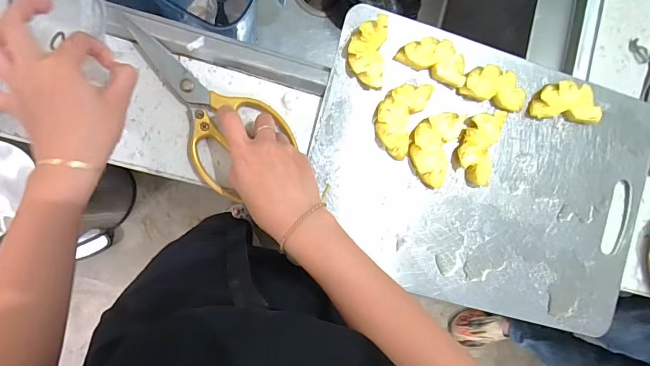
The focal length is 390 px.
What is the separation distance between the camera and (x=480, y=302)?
0.428 m

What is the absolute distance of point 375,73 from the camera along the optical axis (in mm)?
399

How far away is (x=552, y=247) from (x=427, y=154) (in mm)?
183

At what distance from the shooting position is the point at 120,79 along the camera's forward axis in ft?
1.040

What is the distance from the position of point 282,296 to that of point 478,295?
0.220m

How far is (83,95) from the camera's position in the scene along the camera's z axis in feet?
0.952

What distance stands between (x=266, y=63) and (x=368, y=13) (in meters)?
0.118

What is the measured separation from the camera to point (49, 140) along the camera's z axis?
0.949 feet

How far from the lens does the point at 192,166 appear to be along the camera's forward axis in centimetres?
39.0

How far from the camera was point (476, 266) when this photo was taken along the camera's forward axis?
43.0cm

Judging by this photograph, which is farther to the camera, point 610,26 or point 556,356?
point 556,356

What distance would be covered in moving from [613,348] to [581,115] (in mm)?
672

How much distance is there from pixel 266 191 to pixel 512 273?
29.2 cm

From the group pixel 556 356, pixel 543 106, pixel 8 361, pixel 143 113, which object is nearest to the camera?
pixel 8 361

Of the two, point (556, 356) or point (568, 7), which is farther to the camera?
point (556, 356)

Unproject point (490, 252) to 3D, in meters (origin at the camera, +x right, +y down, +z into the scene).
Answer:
(0.181, 0.076, 0.432)

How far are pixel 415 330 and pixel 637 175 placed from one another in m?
0.354

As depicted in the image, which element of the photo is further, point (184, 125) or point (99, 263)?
point (99, 263)

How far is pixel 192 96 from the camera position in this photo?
38.0 cm

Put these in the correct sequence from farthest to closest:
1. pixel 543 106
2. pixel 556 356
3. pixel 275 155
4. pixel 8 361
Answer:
pixel 556 356, pixel 543 106, pixel 275 155, pixel 8 361

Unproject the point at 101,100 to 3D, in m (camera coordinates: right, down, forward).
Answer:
(-0.170, -0.062, 0.300)

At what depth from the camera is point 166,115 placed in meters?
0.389

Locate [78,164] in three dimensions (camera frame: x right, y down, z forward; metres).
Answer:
(-0.180, -0.013, 0.289)
